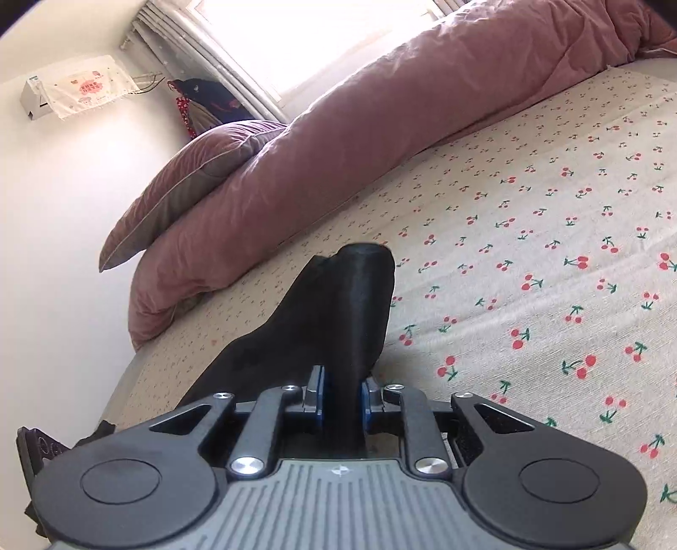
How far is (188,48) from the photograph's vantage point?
5.436ft

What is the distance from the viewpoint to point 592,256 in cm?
15.5

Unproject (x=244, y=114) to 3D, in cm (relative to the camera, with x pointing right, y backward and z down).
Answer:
(-75.1, -201.4, -139.1)

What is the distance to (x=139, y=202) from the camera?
670 millimetres

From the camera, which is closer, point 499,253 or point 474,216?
point 499,253

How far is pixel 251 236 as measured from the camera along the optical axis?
0.557m

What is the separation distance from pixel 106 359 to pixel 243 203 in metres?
1.253

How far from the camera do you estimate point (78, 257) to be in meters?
1.167

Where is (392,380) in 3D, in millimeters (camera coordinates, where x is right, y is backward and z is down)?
(31, -198, 53)

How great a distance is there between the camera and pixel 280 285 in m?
0.451

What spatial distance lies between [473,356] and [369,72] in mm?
494

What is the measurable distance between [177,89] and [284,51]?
89.5cm

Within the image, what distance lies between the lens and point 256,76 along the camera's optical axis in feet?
6.417

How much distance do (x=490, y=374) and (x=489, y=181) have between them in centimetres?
23.3

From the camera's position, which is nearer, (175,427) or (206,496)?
(206,496)

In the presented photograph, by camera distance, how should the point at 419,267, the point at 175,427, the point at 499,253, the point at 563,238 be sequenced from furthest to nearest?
the point at 419,267
the point at 499,253
the point at 563,238
the point at 175,427

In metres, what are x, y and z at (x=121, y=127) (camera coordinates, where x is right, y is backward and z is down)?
(-1.509, -1.511, -1.161)

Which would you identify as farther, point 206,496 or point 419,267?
point 419,267

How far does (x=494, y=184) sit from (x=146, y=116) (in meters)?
2.491

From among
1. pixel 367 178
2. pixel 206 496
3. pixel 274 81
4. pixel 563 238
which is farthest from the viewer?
pixel 274 81

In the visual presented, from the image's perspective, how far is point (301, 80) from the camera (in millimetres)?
1966

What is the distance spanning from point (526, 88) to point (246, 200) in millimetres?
528

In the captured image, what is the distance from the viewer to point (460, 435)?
0.077 metres
